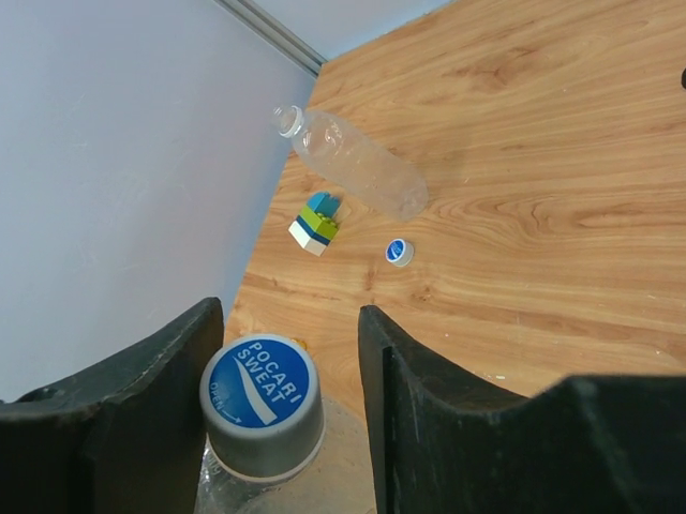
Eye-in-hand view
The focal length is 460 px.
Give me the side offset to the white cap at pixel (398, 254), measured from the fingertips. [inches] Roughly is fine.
For the white cap at pixel (398, 254): 4in right.

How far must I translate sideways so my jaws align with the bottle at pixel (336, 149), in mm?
Looks like 33mm right.

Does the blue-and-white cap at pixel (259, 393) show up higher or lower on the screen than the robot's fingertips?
In the photo, the blue-and-white cap at pixel (259, 393) appears lower than the robot's fingertips.

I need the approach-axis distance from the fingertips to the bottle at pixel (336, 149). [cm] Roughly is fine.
About 29cm along the axis.

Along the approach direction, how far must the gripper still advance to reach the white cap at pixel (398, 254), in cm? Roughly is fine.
Roughly 26cm ahead of the tips.

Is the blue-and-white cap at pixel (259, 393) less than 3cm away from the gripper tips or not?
no

